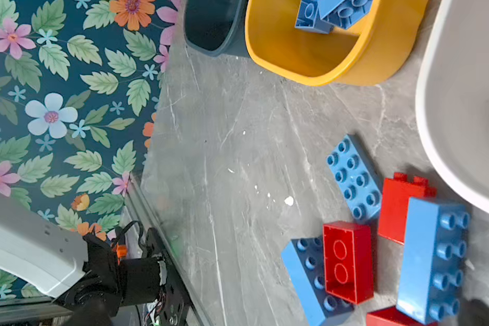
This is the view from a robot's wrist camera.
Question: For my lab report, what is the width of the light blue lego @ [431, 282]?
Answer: 3.4 cm

